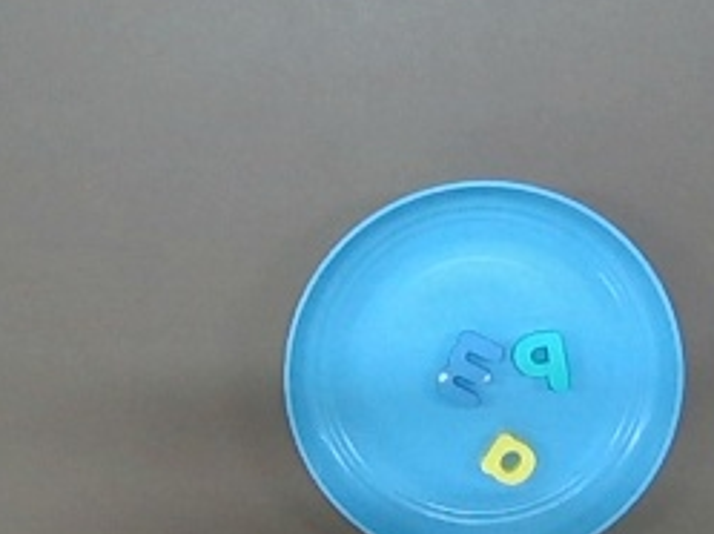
[request] 0.14 meters of clearance, enough for the blue plate at pixel (483, 377)? Return a boolean.
[reply] false
[request] Can you tell how far the blue plate at pixel (483, 377) is from the camera?
[reply] roughly 0.57 meters
